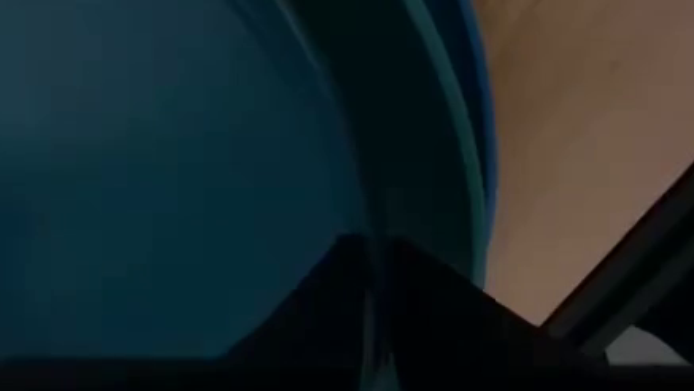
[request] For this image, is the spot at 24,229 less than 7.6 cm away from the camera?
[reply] no
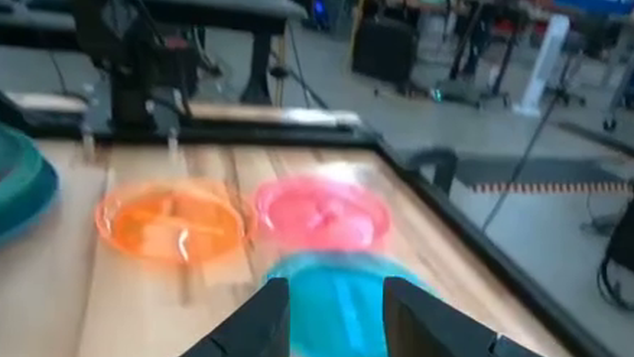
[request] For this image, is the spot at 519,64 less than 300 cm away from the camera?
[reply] no
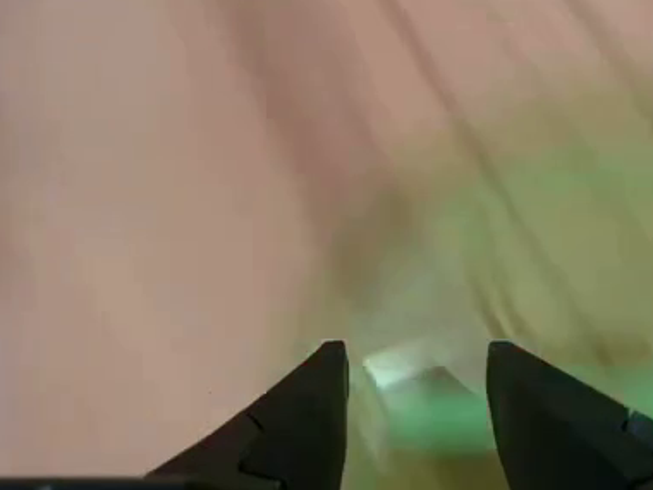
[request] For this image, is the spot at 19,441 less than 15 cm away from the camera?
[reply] no
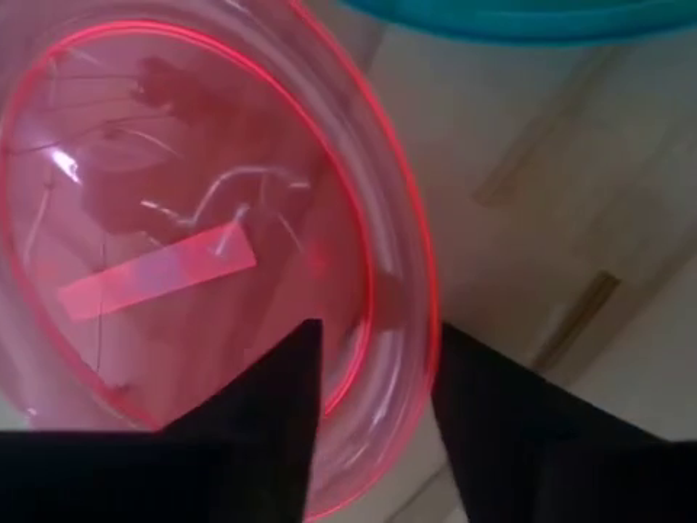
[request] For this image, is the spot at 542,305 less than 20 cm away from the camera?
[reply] yes
